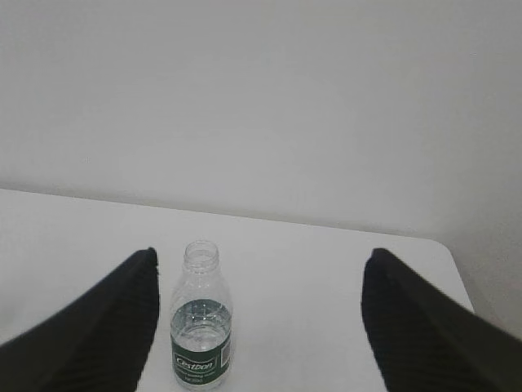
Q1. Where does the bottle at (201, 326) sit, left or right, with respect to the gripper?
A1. left

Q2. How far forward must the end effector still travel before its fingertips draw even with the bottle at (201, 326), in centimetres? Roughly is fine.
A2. 17 centimetres

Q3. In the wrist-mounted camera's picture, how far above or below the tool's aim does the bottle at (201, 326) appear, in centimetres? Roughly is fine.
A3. down 19 centimetres

